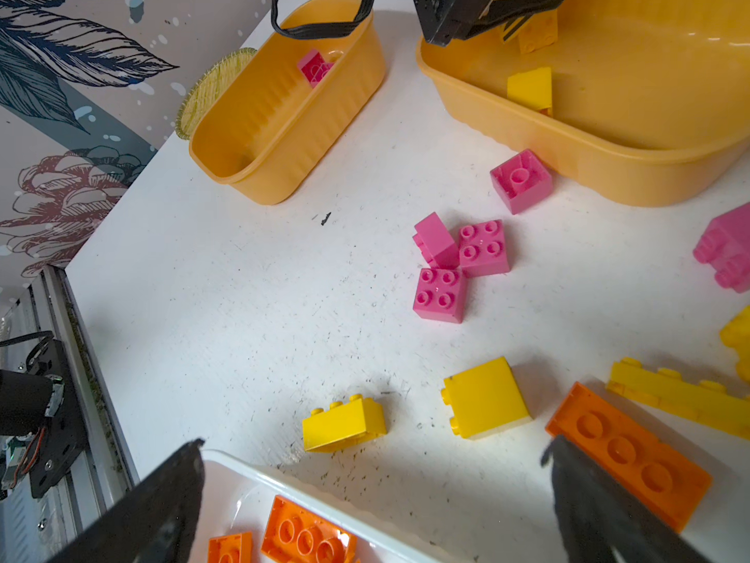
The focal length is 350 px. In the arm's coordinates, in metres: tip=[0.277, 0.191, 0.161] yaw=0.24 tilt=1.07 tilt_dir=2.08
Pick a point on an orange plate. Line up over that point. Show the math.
Orange plate: at (630, 454)
Where the gripper would land: (482, 471)
Gap right in the picture: about 0.077 m
Gap up in the picture: about 0.006 m
Picture right, in the arm's axes = (cos(yaw), sin(yaw)) = (cos(0.24), sin(0.24)) = (0.971, 0.238)
Picture up, in the arm's axes = (-sin(yaw), cos(yaw)) = (-0.238, 0.971)
Move = gap right * picture right + gap up * picture up = 0.077 * (0.971, 0.238) + 0.006 * (-0.238, 0.971) = (0.073, 0.024) m
New position = tip + move = (0.277, 0.191) + (0.073, 0.024) = (0.350, 0.215) m
Length of the move = sqrt(0.073^2 + 0.024^2) = 0.077 m
Lined up before the move (within 0.02 m)? 0.077 >= 0.02, so no
